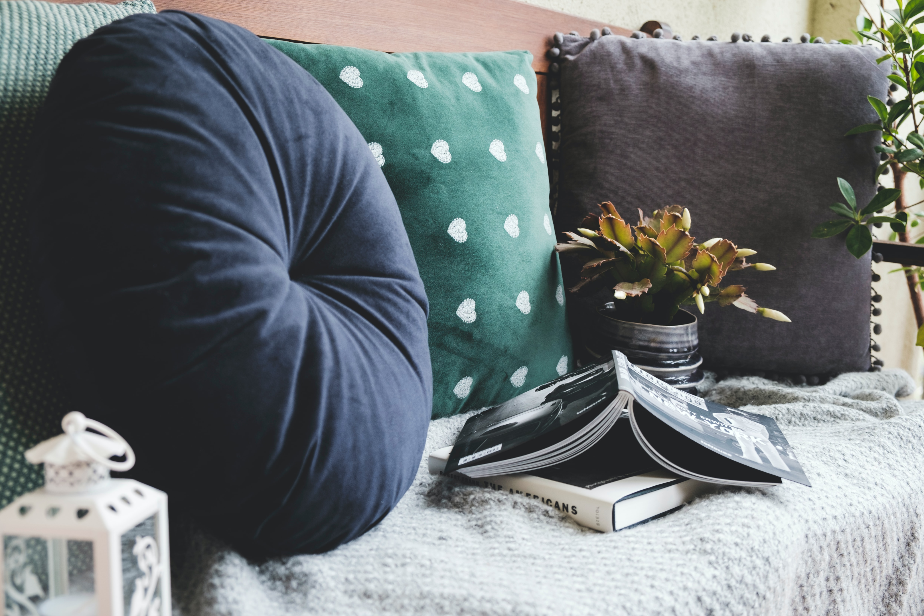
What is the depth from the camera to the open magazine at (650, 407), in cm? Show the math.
Edges: (444, 469), (808, 480)
Actual size parallel to the image plane ≈ 33.8 cm
Size in the image = sqrt((808 - 444)^2 + (480 - 469)^2) = 364 px
Focal length ≈ 620 px
Depth = focal length * actual size / size in the image = 620 * 33.8 / 364 = 57.6 cm
